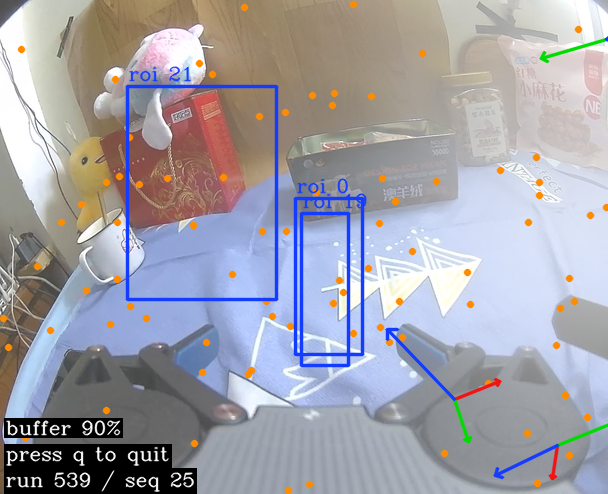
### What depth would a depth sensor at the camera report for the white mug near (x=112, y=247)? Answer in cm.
32.3

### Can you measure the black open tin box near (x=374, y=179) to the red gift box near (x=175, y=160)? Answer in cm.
29.9

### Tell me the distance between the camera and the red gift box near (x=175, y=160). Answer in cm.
38.3

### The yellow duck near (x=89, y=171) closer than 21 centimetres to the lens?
no

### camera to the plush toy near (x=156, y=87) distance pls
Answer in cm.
29.5

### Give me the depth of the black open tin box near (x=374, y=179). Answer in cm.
31.2

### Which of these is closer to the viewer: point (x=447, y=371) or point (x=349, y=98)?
point (x=447, y=371)

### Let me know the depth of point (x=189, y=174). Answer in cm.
39.9

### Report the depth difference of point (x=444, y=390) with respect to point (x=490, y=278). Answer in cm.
-14.6

